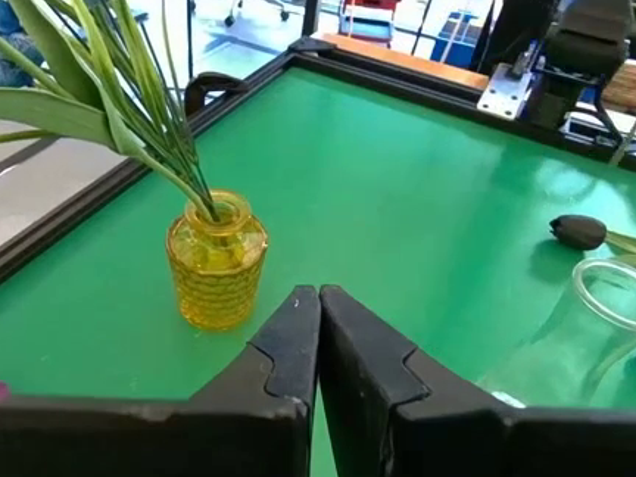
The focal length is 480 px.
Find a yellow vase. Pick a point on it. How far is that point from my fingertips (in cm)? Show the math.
Where the fingertips would meet: at (307, 309), depth: about 11.0 cm
Yellow vase: at (215, 249), depth: about 32.0 cm
Ahead = object depth - fingertip depth = 32.0 - 11.0 = 21.0 cm
Right of the fingertips: about -4.2 cm
Down from the fingertips: about -0.3 cm
Straight-line distance = sqrt(ahead^2 + right^2 + down^2) = sqrt(21.0^2 + (-4.2)^2 + (-0.3)^2) = 21.4 cm
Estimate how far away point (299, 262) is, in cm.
42.9
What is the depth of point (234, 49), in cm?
278.6
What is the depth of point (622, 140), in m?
0.597
